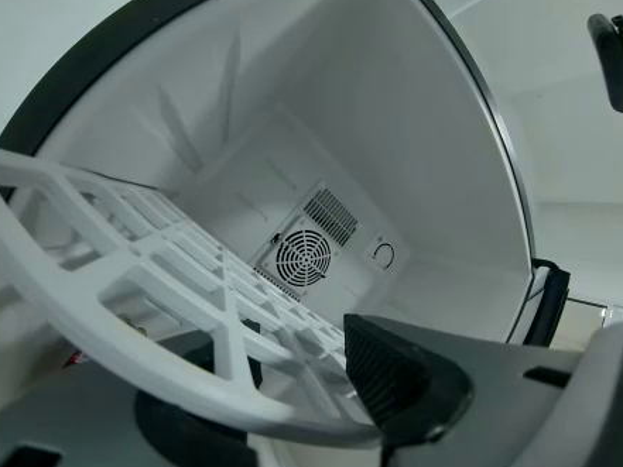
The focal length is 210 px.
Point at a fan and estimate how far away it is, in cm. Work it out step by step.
Location: (304, 258)
Edges: (303, 229), (303, 287)
Apparent size = 287 - 229 = 58 px
Physical size ~ 8.3 cm
Depth = focal length * physical size / apparent size = 210 * 8.3 / 58 = 30.1 cm
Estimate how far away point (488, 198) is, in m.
0.165
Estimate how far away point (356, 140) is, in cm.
23.9
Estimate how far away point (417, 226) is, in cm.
29.5
